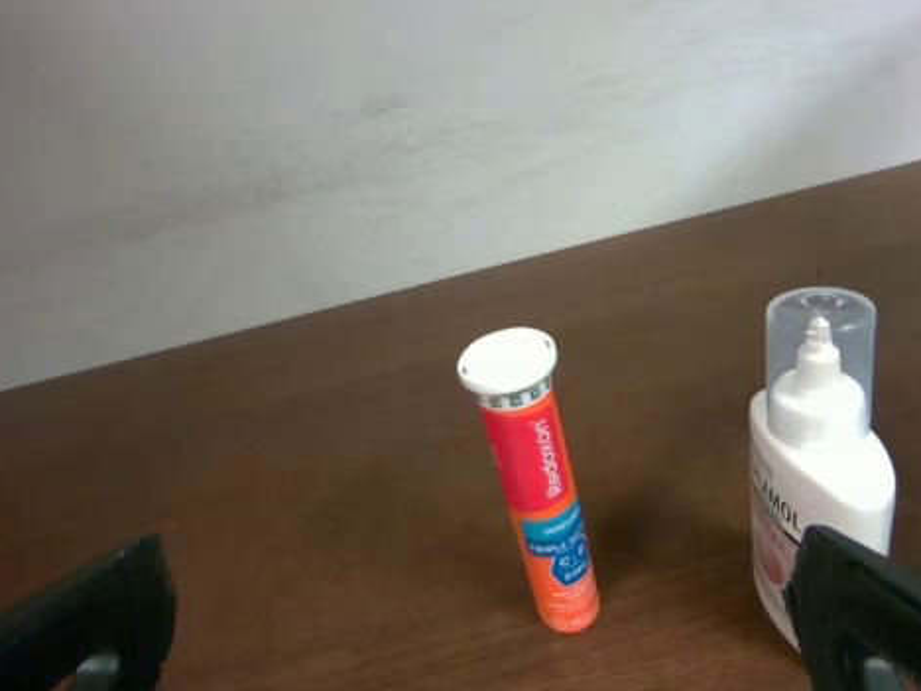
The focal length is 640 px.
is the white bottle too far away for the fingertips if they can only reach 0.23 metres?
a: Yes b: No
Answer:
b
Which way do you shift the gripper sideways to widen the gap between it and the orange tube?
a: right b: left
Answer:
b
